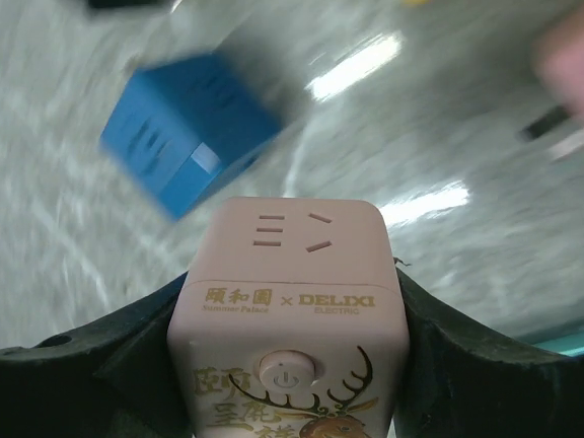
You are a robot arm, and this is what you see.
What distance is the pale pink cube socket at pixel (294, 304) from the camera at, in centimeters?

roughly 9.2cm

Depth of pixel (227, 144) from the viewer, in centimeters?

roughly 19.0cm

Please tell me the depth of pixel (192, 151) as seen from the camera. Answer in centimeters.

roughly 18.7cm

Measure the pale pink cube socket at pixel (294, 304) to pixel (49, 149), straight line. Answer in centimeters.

roughly 33.6cm

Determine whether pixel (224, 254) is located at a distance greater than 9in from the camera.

nope

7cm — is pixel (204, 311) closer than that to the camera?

nope

